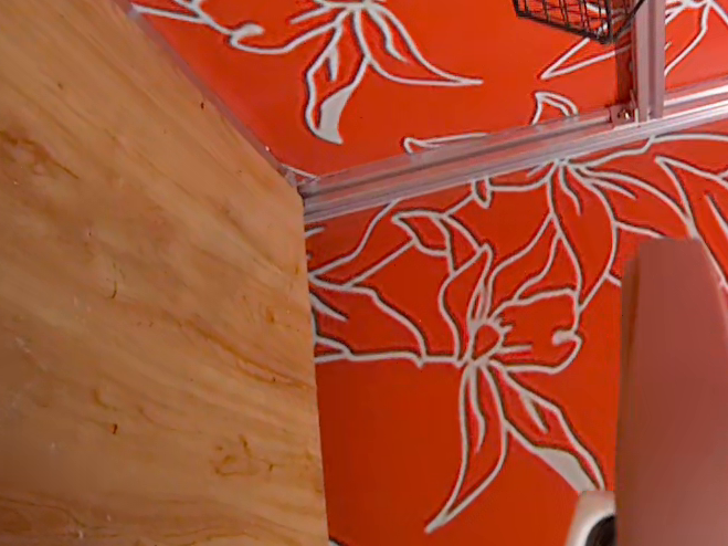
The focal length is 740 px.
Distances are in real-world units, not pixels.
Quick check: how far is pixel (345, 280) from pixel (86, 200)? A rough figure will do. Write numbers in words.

four hundred seven millimetres

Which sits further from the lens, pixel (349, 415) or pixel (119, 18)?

pixel (349, 415)

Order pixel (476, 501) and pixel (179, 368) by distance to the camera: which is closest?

pixel (179, 368)

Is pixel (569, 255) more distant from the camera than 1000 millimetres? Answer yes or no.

no

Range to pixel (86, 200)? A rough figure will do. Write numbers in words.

five hundred twenty-three millimetres

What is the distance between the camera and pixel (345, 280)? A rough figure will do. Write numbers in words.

nine hundred four millimetres

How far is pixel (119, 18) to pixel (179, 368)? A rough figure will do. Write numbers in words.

two hundred twenty-eight millimetres

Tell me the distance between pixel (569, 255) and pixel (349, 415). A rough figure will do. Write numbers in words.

two hundred seventy-seven millimetres

